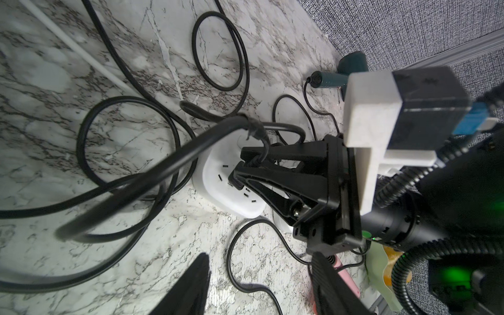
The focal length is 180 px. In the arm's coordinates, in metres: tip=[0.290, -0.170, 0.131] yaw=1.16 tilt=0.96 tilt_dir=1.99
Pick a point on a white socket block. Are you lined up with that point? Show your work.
White socket block: at (215, 175)
Spot straight below the gripper: (257, 260)
Offset right in the image ≈ 0.024 m (measured in the arm's xy plane; from this camera angle, the point appears left of the landing spot)
Offset up in the image ≈ 0.051 m
Image right, in the arm's axes = (cos(yaw), sin(yaw)) = (cos(1.16), sin(1.16)) = (0.399, 0.917)
Image up, in the arm's axes = (-sin(yaw), cos(yaw)) = (-0.917, 0.399)
Move = offset right × image right + offset up × image up = 0.024 × (0.399, 0.917) + 0.051 × (-0.917, 0.399) = (-0.037, 0.042) m
Target = tip + move = (0.290, -0.170) + (-0.037, 0.042) = (0.253, -0.128) m
Length of the move = √((-0.037)² + 0.042²) = 0.056 m
Lined up (within 0.02 m)? 0.056 ≥ 0.02, so no
